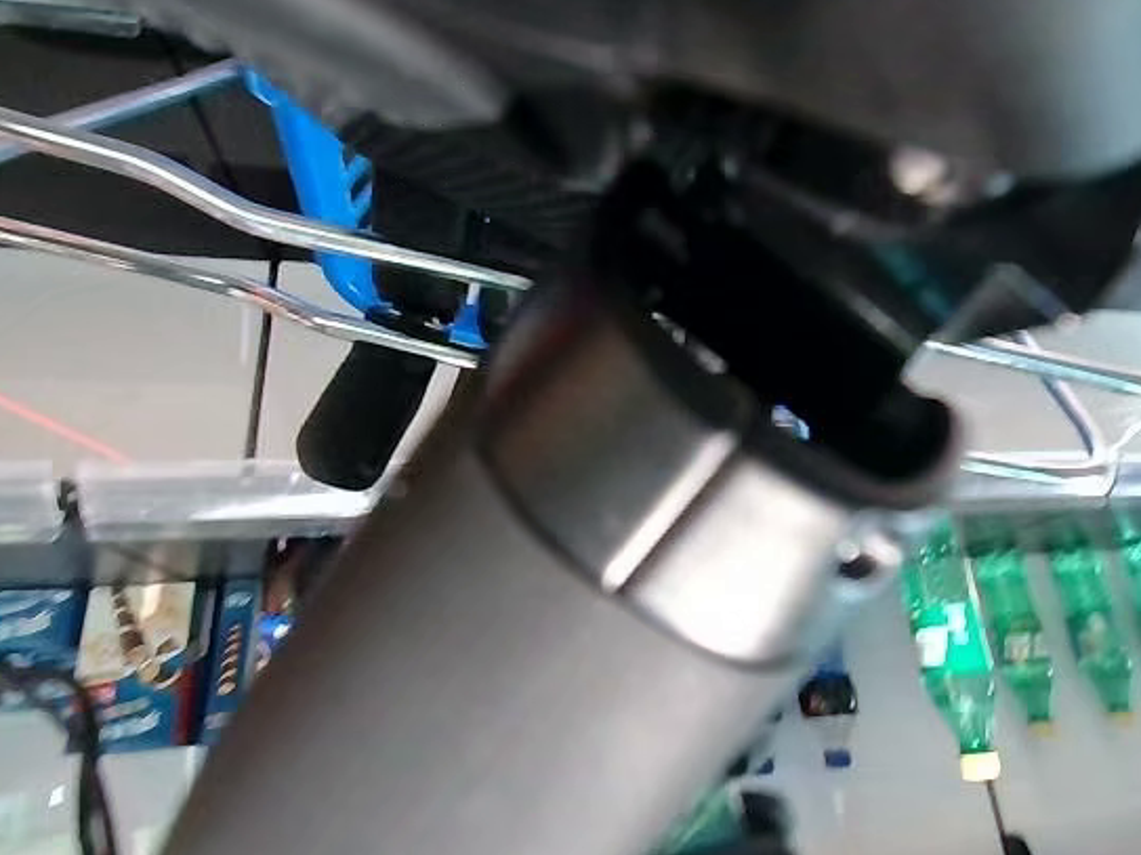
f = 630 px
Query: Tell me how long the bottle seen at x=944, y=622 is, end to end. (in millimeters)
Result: 185 millimeters
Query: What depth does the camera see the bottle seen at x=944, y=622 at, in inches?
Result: 19.9 inches
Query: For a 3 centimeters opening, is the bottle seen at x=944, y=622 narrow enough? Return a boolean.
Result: false
